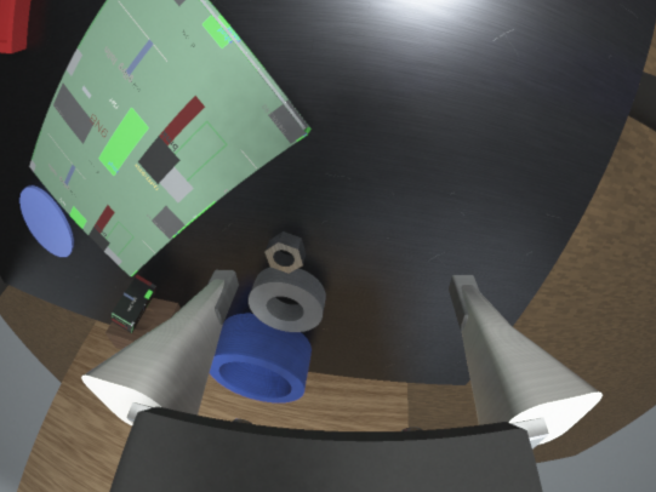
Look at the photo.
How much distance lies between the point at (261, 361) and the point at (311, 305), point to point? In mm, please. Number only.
72
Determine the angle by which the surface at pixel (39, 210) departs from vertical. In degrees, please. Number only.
90
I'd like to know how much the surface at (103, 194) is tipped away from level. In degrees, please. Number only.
0
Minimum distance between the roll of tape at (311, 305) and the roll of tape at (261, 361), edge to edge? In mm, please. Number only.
11
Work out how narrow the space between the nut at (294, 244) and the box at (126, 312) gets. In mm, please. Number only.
148
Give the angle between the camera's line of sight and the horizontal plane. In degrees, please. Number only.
51
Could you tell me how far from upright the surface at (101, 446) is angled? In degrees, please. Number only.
0
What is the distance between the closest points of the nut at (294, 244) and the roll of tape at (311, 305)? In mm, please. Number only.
6
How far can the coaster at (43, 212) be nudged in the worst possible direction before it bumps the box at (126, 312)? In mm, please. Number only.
92
